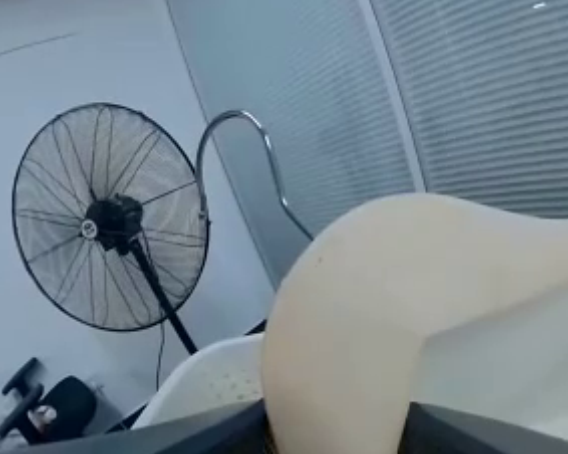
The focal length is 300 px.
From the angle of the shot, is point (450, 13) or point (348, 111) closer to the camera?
point (450, 13)

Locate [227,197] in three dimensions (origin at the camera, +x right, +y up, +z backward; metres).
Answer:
(-0.295, 0.153, -1.619)

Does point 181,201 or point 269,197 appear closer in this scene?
point 181,201

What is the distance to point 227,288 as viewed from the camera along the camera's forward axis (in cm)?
165.9

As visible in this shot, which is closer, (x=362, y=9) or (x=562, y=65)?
(x=562, y=65)

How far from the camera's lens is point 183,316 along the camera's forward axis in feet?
5.186

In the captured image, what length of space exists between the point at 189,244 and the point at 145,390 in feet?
3.341

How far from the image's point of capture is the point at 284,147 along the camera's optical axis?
1.152 m

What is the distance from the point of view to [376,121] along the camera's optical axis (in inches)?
31.25

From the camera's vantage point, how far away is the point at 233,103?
4.265 ft

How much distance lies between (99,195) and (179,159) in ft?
1.041

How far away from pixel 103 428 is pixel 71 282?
0.926 meters

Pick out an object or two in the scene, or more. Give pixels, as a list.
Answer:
- hanger [368,314]

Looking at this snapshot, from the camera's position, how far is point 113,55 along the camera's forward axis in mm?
1486

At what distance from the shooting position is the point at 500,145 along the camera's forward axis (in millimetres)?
555

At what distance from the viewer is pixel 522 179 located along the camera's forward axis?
53.7 centimetres

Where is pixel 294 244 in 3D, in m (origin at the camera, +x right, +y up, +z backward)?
(0.043, -0.076, -1.366)

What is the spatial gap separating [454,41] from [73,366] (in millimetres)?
1916
